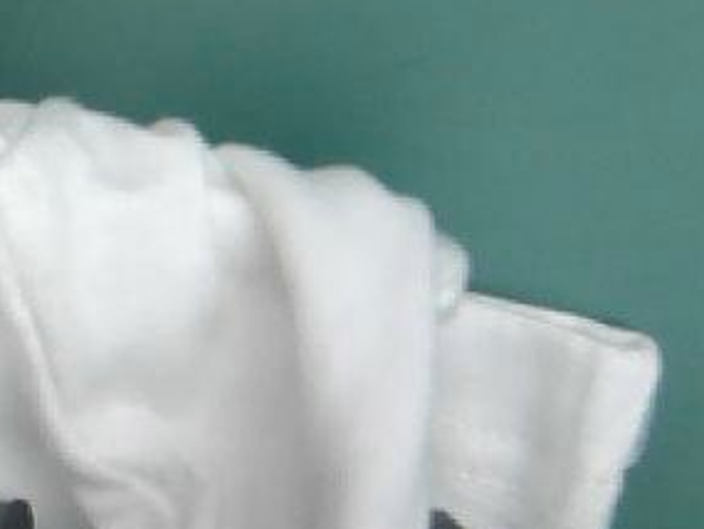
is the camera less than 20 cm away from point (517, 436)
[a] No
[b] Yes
[b]
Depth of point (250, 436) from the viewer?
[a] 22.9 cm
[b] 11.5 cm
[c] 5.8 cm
[b]
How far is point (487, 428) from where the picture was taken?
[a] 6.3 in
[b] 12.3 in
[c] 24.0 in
[a]
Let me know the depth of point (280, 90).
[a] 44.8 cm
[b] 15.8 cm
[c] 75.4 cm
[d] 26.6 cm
[b]
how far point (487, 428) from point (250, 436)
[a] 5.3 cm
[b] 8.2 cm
[a]
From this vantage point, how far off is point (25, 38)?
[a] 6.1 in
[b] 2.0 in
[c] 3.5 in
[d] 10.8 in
[a]
